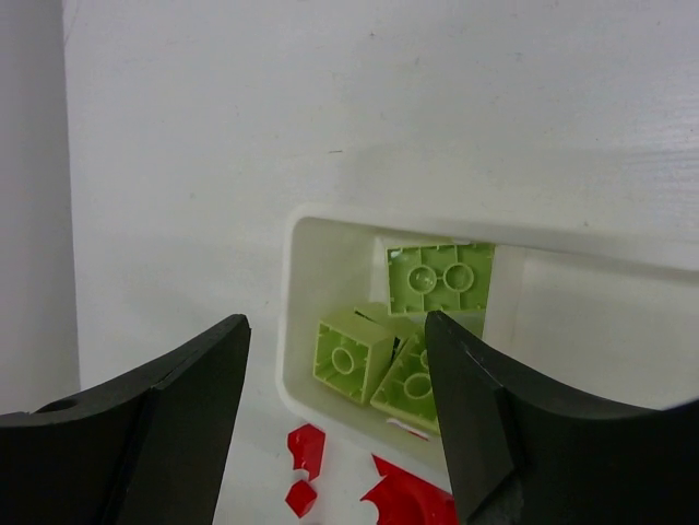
Q1. How far in front of the end effector tip, along its axis, is the green block at <445, 278>? No need to be exact.
A1. 3cm

Q2. hand lined up w/ the green block at <445, 278> to within 3cm?
A2. No

